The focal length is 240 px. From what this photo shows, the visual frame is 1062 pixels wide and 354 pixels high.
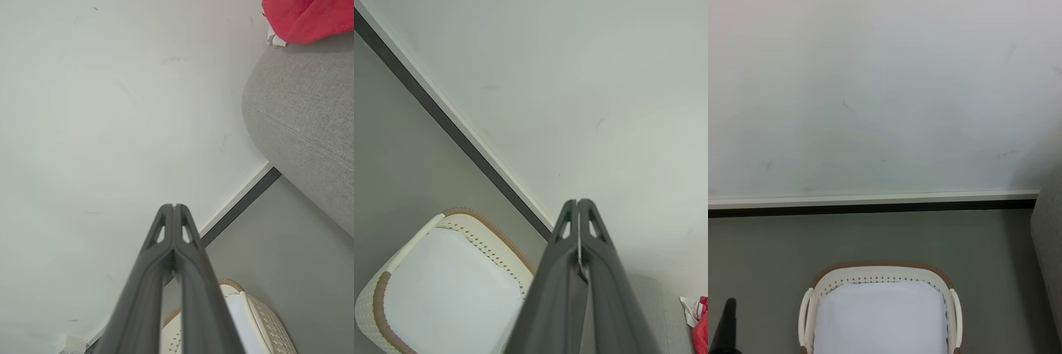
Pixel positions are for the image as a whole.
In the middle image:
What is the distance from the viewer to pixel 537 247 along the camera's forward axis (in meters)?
0.789

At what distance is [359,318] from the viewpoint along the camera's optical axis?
0.367 metres

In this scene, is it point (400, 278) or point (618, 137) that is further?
point (618, 137)

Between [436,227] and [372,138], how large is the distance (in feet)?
0.802

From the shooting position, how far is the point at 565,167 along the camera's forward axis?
2.159 ft

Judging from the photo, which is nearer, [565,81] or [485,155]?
[565,81]

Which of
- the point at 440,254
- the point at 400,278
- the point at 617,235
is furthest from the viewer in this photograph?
the point at 617,235

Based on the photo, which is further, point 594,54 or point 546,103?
point 546,103

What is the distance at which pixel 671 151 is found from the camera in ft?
1.765

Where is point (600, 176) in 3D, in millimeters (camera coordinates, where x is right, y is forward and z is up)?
(190, 636, 4)

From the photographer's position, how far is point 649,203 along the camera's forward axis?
0.633 metres

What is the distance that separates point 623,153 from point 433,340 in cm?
54.1

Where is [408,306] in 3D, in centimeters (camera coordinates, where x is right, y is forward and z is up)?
(-19.1, 39.8, -20.4)

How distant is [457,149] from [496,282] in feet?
1.239

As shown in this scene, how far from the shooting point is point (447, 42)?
1.904ft

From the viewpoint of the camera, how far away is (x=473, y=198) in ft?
2.244

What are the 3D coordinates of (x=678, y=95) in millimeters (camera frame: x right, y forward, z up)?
(313, 472, 176)

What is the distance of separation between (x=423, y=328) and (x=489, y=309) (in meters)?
0.134

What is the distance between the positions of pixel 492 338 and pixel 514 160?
43.3 cm

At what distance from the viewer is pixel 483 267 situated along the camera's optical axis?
52.2 cm

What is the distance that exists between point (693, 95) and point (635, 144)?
0.161 metres

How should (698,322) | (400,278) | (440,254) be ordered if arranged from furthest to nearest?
1. (698,322)
2. (440,254)
3. (400,278)

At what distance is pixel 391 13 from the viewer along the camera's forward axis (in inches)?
22.96
